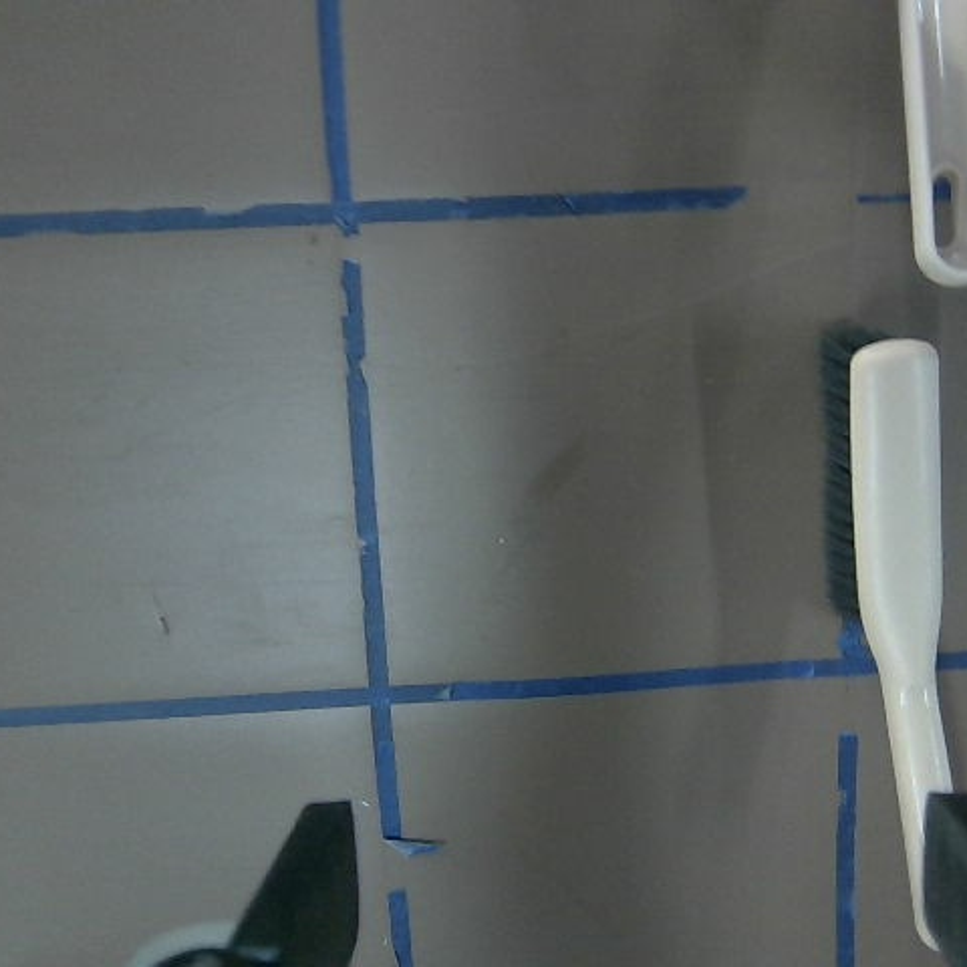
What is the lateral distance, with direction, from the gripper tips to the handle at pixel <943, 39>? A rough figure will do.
right: 0.13 m
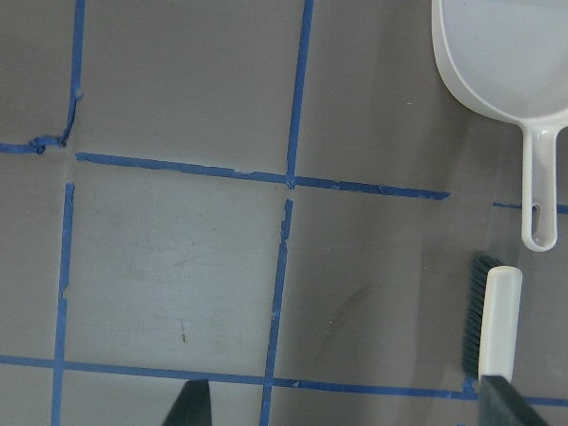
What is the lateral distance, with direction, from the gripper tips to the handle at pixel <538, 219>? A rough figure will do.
right: 0.22 m
